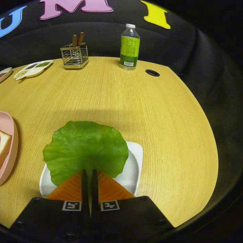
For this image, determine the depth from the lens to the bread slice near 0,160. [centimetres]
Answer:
Approximately 9.8 cm.
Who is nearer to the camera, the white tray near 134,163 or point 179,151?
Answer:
The white tray near 134,163.
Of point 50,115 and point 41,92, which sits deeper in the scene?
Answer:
Point 41,92.
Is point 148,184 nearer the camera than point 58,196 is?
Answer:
No.
